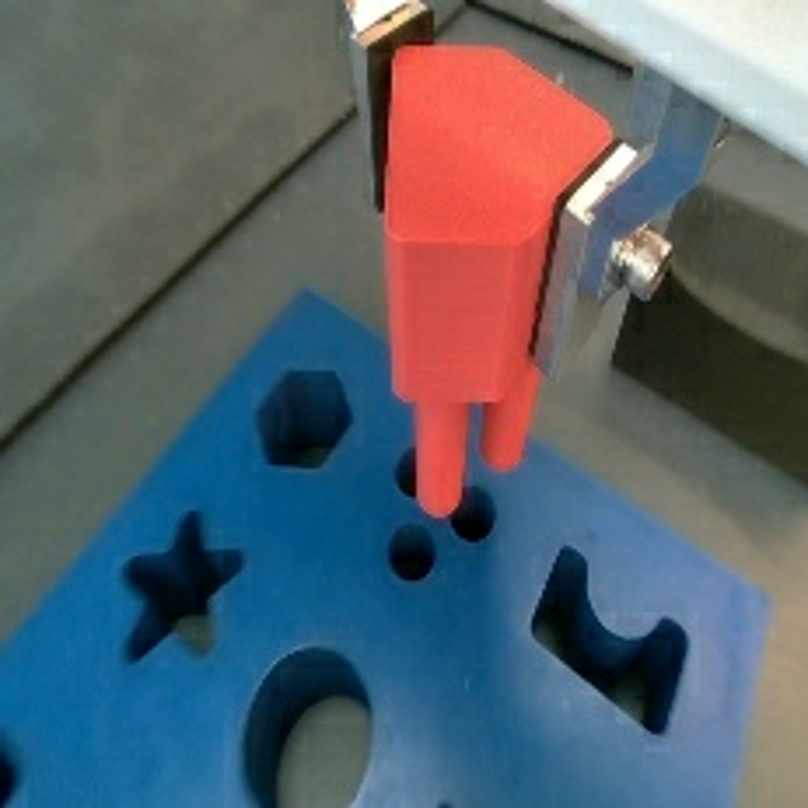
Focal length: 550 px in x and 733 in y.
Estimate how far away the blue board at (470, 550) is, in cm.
21.3
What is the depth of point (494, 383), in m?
0.132
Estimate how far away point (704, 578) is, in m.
0.203
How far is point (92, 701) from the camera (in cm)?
18.5
